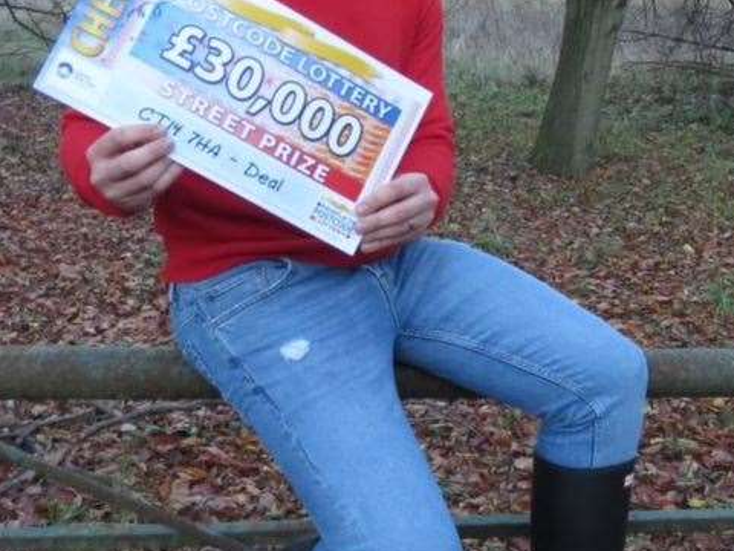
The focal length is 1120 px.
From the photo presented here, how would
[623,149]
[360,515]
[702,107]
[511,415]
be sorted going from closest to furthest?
[360,515] < [511,415] < [623,149] < [702,107]

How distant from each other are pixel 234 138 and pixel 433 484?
26.5 inches

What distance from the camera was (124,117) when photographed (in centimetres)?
183

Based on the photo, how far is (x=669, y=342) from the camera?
6265mm

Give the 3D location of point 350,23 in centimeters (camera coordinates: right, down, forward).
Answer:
(-3, -46, 203)

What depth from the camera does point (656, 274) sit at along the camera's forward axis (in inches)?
289

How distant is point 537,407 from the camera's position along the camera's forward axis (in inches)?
77.6

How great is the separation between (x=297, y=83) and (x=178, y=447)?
3.28 m

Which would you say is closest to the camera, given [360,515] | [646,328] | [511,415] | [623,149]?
[360,515]

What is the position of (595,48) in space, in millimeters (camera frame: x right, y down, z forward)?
(2097, -2083, 10031)

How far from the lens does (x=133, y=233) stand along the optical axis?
816 cm

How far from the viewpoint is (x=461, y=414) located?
17.4 feet

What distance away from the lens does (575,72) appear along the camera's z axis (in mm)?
10105

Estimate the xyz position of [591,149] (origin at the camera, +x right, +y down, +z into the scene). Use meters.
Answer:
(2.09, -1.18, 10.30)

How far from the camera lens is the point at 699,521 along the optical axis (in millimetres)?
2269

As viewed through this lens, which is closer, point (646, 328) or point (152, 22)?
point (152, 22)

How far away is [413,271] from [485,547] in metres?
2.39

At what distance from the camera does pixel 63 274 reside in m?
7.17

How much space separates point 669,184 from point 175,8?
8691 mm

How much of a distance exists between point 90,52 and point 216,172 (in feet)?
0.94

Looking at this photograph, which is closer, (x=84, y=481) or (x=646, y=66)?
(x=84, y=481)

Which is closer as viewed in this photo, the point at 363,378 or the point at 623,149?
the point at 363,378

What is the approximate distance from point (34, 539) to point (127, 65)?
886mm
